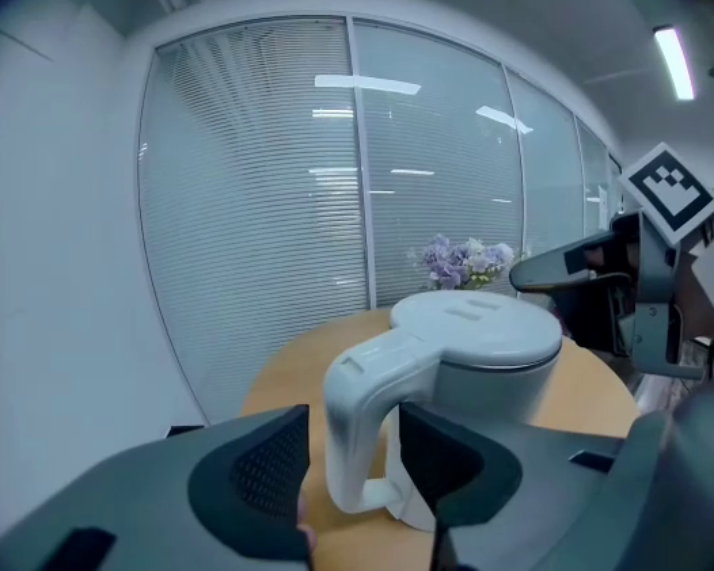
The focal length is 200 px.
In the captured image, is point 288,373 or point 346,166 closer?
point 288,373

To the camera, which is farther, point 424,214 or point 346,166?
point 424,214

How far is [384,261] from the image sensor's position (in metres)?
0.97

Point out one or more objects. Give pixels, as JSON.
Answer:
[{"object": "handle", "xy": [361, 423]}]

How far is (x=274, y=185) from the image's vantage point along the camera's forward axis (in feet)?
2.58

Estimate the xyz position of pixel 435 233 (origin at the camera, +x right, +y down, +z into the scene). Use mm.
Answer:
(396, -268, 1004)

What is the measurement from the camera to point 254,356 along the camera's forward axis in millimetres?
900

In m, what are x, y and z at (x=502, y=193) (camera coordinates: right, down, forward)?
(0.876, -0.575, 1.050)

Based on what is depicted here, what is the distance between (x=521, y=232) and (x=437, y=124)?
0.86 meters

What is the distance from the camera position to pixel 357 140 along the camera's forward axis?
32.62 inches

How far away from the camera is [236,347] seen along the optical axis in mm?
870

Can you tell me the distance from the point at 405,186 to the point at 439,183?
0.634 feet

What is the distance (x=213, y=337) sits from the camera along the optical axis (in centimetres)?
83.2

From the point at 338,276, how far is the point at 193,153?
84.9 centimetres

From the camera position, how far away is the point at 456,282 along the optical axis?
341mm

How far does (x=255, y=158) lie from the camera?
29.11 inches

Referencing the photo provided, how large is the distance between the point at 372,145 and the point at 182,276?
3.379 feet

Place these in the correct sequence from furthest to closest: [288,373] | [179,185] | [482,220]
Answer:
[482,220], [179,185], [288,373]
